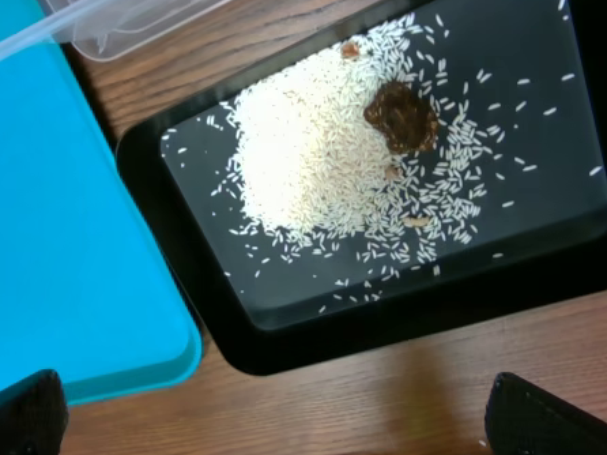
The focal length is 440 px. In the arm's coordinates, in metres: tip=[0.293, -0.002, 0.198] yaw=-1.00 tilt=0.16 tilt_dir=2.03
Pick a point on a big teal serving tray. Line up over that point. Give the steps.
Big teal serving tray: pixel (10, 247)
Going straight down, the gripper lands at: (326, 162)
Offset right in the picture ≈ -0.248 m
Offset up in the picture ≈ -0.081 m
Picture right, in the arm's axes = (cos(yaw), sin(yaw)) = (cos(-1.00), sin(-1.00)) = (0.540, -0.841)
Picture up, in the arm's axes = (-sin(yaw), cos(yaw)) = (0.841, 0.540)
Move = offset right × picture right + offset up × picture up = -0.248 × (0.540, -0.841) + (-0.081) × (0.841, 0.540) = (-0.202, 0.165) m
Goal = tip + move = (0.293, -0.002) + (-0.202, 0.165) = (0.091, 0.163) m
Length of the move = √((-0.202)² + 0.165²) = 0.261 m
Lined up to begin with (within 0.02 m)? 0.261 ≥ 0.02, so no
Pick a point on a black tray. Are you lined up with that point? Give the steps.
Black tray: pixel (584, 251)
Going straight down, the gripper lands at: (326, 162)
Offset right in the picture ≈ 0.161 m
Offset up in the picture ≈ -0.047 m
Picture right, in the arm's axes = (cos(yaw), sin(yaw)) = (cos(-1.00), sin(-1.00)) = (0.540, -0.841)
Picture up, in the arm's axes = (-sin(yaw), cos(yaw)) = (0.841, 0.540)
Move = offset right × picture right + offset up × picture up = 0.161 × (0.540, -0.841) + (-0.047) × (0.841, 0.540) = (0.047, -0.161) m
Goal = tip + move = (0.293, -0.002) + (0.047, -0.161) = (0.340, -0.163) m
Length of the move = √(0.047² + (-0.161)²) = 0.168 m
Lined up (within 0.02 m)? 0.168 ≥ 0.02, so no
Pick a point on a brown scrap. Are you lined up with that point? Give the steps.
Brown scrap: pixel (400, 113)
Going straight down, the gripper lands at: (326, 162)
Offset right in the picture ≈ 0.040 m
Offset up in the picture ≈ 0.034 m
Picture right, in the arm's axes = (cos(yaw), sin(yaw)) = (cos(-1.00), sin(-1.00)) = (0.540, -0.841)
Picture up, in the arm's axes = (-sin(yaw), cos(yaw)) = (0.841, 0.540)
Move = offset right × picture right + offset up × picture up = 0.040 × (0.540, -0.841) + 0.034 × (0.841, 0.540) = (0.050, -0.015) m
Goal = tip + move = (0.293, -0.002) + (0.050, -0.015) = (0.343, -0.017) m
Length of the move = √(0.050² + (-0.015)²) = 0.052 m
Lined up (within 0.02 m)? 0.052 ≥ 0.02, so no
